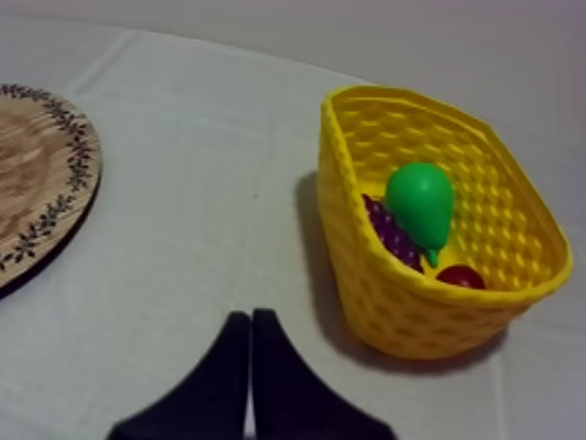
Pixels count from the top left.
(1) How far does pixel <377, 320> sit from pixel <380, 366>?
[A] 70 mm
[B] 35 mm
[C] 49 mm
Solution: [C]
(2) Does pixel <536, 81> or pixel <380, 366> sit farther from the camera?
[A] pixel <380, 366>
[B] pixel <536, 81>
Solution: [B]
(3) Quick one: depth of pixel <377, 320>?
[A] 594 mm
[B] 129 mm
[C] 1277 mm
[D] 277 mm
Solution: [D]
(4) Depth-wise, which is further back, pixel <282, 242> or pixel <110, 267>?
[A] pixel <282, 242>
[B] pixel <110, 267>
Solution: [A]
(5) Which is closer to the camera if you compare pixel <221, 262> and pixel <336, 81>?
[A] pixel <221, 262>
[B] pixel <336, 81>
Solution: [A]
(6) Can you estimate how far pixel <536, 81> is from pixel <282, 242>?
[A] 492 mm
[B] 311 mm
[C] 196 mm
Solution: [A]
